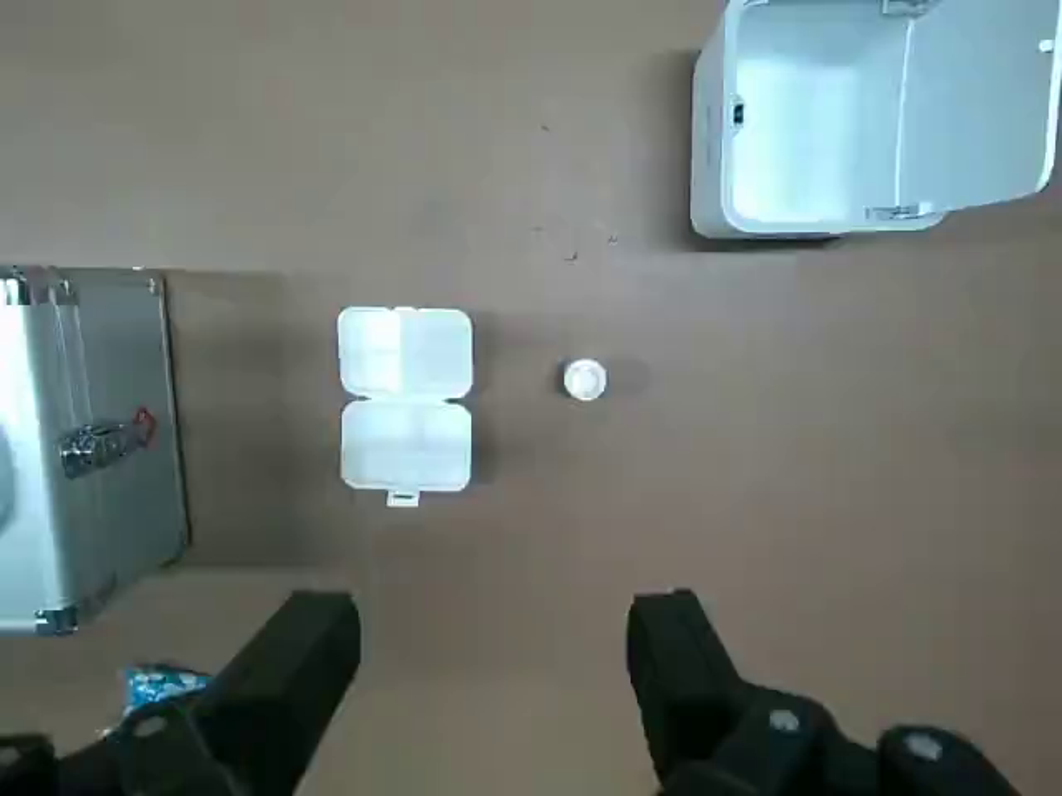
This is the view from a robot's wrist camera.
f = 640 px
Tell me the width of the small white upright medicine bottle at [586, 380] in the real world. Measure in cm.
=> 3 cm
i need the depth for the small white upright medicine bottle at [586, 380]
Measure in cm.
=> 51 cm
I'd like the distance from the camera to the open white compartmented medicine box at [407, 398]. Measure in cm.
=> 54 cm
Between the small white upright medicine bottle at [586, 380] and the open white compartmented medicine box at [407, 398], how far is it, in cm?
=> 15 cm
